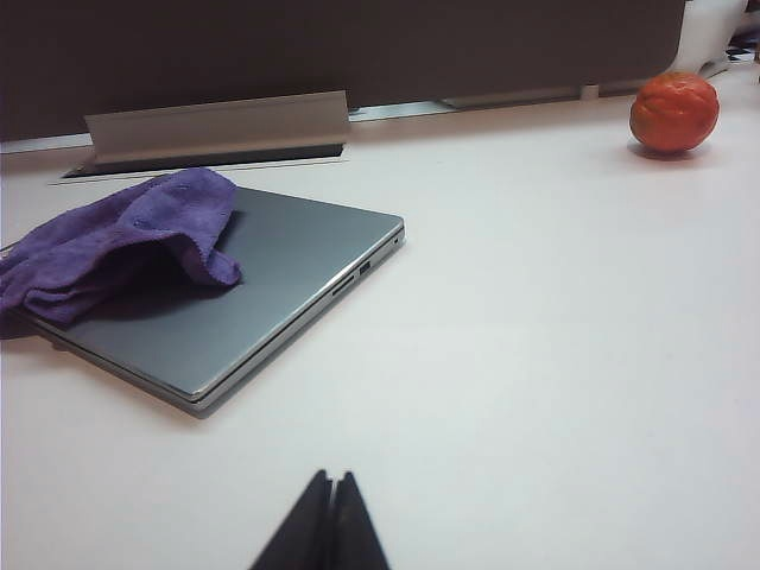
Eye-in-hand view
the closed laptop located at (273, 298) camera depth - 36.6 centimetres
the closed laptop located at (273, 298) lateral offset from jaws - left 7.3 centimetres
